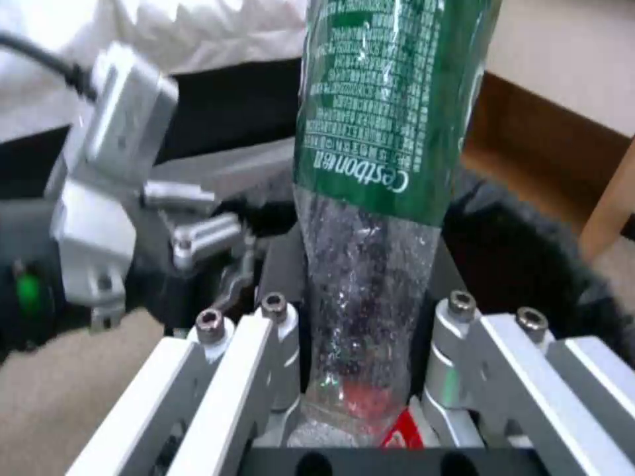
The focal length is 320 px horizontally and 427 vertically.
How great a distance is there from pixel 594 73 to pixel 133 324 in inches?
35.36

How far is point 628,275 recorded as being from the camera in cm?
76.0

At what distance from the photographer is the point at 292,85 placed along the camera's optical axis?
0.653m

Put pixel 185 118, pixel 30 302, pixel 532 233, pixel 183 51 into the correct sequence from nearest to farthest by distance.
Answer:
pixel 30 302, pixel 532 233, pixel 183 51, pixel 185 118

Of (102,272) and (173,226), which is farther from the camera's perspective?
(173,226)

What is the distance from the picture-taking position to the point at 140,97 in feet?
0.517

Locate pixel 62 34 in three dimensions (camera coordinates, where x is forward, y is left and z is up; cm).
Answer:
(41.9, 33.9, 20.3)

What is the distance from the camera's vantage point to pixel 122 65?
0.151 meters

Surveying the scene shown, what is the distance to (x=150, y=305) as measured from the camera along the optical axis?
177 mm

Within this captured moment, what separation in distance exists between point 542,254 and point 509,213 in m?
0.024

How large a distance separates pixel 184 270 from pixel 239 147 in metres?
0.523

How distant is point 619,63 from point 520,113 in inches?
17.44

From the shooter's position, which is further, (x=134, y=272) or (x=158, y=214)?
(x=158, y=214)

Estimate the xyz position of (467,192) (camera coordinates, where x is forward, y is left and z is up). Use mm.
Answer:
(207, -97, 22)

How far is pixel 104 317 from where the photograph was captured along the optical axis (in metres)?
0.165

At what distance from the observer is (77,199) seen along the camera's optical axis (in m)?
0.155

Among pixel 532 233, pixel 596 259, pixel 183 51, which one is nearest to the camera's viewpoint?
pixel 532 233

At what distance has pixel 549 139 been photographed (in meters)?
0.917

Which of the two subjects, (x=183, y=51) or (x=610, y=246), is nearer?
(x=183, y=51)

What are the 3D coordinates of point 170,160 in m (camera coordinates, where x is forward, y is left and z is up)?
(0.604, 0.281, 0.111)

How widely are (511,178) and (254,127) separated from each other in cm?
68.9

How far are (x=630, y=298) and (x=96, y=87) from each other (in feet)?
3.252

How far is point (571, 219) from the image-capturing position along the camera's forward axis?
2.477 feet
